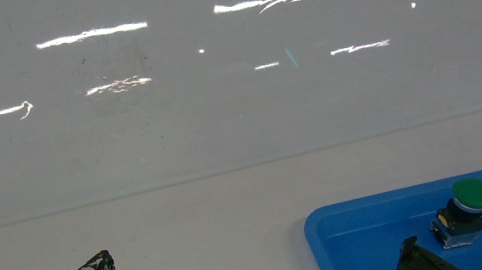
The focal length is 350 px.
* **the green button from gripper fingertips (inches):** 12.6
